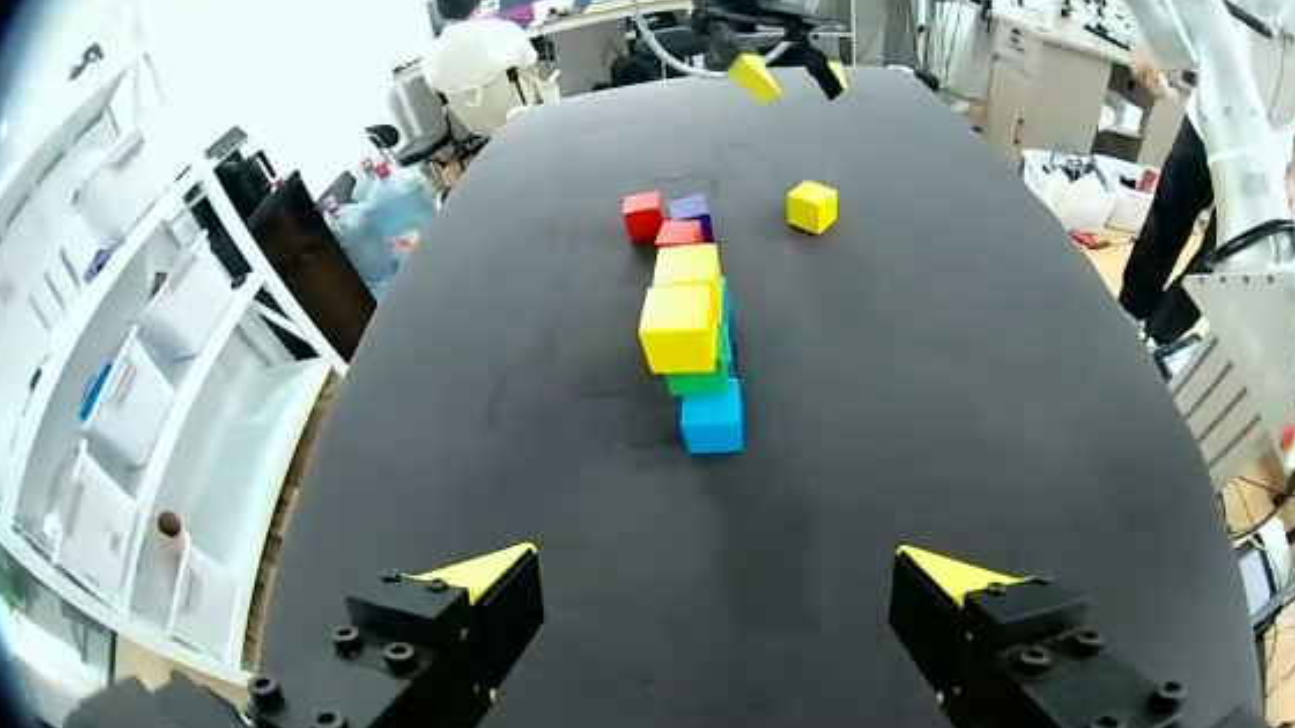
Which of these two is further from the camera: the blue cube at (708,417), the yellow cube at (678,317)?
blue cube
What width must the gripper clear to close on the blue cube at (708,417)? I need it in mm.
31
What's the minimum gripper opening that fits around the yellow cube at (678,317)? I need it in mm.
34
